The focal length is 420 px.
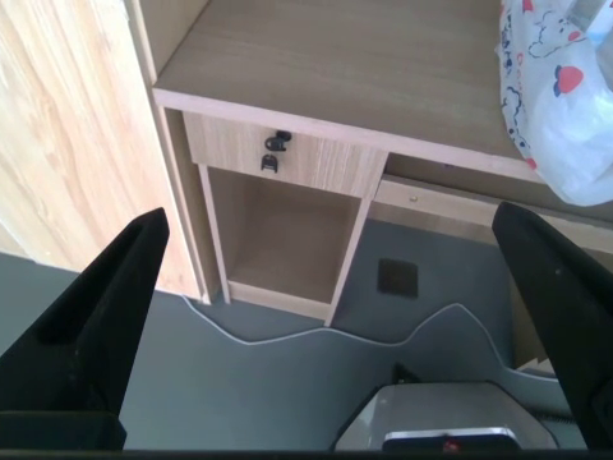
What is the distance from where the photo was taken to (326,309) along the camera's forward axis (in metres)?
1.018

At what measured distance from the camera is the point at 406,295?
3.798 ft

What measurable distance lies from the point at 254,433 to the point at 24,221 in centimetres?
67.5

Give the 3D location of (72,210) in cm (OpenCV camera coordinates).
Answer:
(-44.7, -3.7, 78.1)

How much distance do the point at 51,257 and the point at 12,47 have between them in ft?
1.925

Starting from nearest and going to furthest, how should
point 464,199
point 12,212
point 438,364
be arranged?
point 464,199
point 12,212
point 438,364

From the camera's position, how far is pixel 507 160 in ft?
1.691

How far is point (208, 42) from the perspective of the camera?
23.06 inches

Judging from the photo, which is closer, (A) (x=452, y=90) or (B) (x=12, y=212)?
(A) (x=452, y=90)

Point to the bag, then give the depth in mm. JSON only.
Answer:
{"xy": [572, 115], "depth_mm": 416}

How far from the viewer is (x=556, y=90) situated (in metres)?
0.427

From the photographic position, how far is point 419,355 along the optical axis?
1.067m

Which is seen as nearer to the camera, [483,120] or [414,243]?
[483,120]

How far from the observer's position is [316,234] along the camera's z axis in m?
1.089

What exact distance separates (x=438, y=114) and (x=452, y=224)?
77.0 centimetres

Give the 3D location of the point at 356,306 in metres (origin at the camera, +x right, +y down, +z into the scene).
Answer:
(0.134, 0.205, 1.127)

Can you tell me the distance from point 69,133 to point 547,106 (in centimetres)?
62.4

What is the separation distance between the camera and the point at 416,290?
1.169 m
